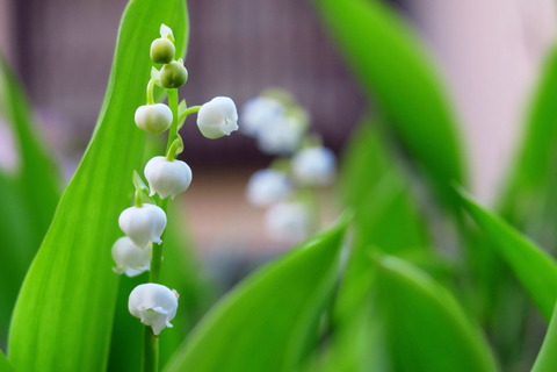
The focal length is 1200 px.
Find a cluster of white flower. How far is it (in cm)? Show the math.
Location: (161, 180)
Opposite edges: (140, 320), (171, 31)
Apparent size = sqrt((171 - 140)^2 + (320 - 31)^2) = 291 px
Real size ≈ 4.4 cm
Depth = focal length * real size / apparent size = 1200 * 4.4 / 291 = 18.1 cm
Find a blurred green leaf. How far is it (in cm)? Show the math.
Location: (375, 212)
Opposite edges: (352, 316), (380, 128)
Apparent size = sqrt((380 - 352)^2 + (316 - 128)^2) = 190 px
Real size ≈ 5.3 cm
Depth = focal length * real size / apparent size = 1200 * 5.3 / 190 = 33.5 cm
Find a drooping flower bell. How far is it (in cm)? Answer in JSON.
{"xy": [153, 305], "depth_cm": 18.1}
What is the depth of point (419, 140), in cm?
33.0
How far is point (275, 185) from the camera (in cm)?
36.9
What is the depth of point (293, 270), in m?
0.200
